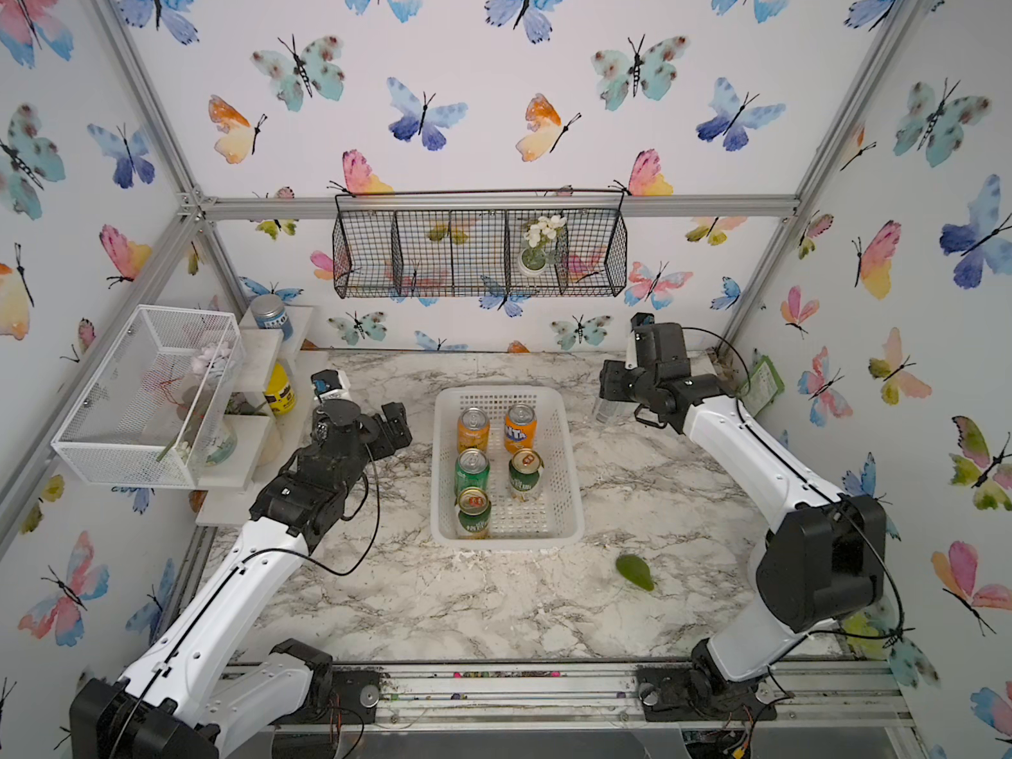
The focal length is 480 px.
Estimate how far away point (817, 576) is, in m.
0.454
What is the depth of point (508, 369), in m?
1.204
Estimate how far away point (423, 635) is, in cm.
81.6
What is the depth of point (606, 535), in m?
0.928
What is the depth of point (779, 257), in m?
1.027
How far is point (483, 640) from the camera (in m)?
0.811
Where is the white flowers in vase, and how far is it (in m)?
(532, 259), 0.974 m
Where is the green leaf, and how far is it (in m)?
(631, 565), 0.878 m
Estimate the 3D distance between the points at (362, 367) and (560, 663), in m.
0.774
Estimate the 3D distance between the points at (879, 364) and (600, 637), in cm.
64.1
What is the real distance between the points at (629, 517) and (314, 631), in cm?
61.2
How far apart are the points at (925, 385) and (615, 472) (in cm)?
50.4
